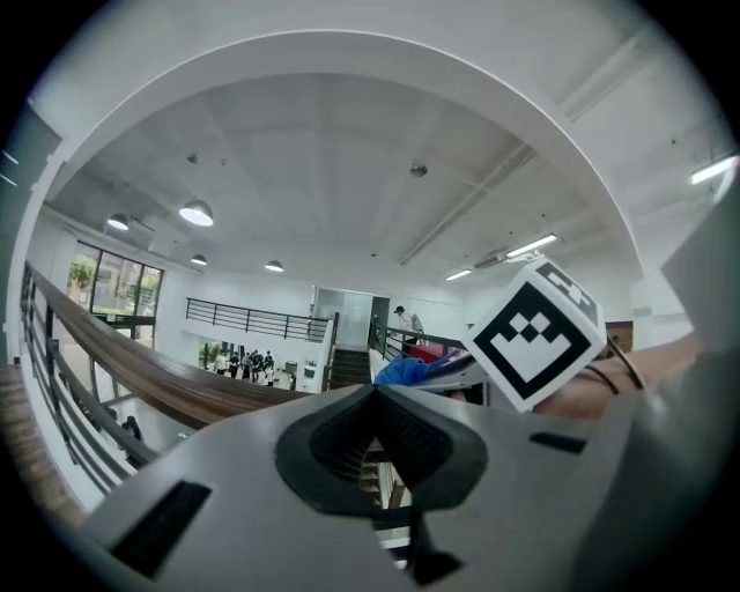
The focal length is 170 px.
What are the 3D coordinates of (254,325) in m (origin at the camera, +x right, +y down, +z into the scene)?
(-4.344, 1.062, 5.660)

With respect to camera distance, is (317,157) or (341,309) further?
(341,309)

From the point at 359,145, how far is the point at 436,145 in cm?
114.7

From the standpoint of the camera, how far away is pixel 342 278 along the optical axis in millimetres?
6375

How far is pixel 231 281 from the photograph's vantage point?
575.4cm

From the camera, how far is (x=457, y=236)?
407.1cm

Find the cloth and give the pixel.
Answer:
(405, 371)

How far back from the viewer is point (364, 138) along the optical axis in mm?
2011

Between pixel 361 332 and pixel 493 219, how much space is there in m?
6.54

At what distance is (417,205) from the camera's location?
3387 millimetres

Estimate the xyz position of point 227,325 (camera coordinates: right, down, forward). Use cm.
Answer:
(-552.0, 109.2, 542.7)

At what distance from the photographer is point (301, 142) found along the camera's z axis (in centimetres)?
208.3

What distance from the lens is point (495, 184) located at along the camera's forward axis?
215.3 centimetres

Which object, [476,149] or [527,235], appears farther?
[527,235]

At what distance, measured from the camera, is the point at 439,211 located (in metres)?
3.43

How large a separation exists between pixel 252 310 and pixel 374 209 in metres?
5.43

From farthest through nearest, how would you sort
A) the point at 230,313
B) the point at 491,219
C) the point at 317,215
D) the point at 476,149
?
the point at 230,313, the point at 317,215, the point at 491,219, the point at 476,149

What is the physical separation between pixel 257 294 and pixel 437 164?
6910 millimetres
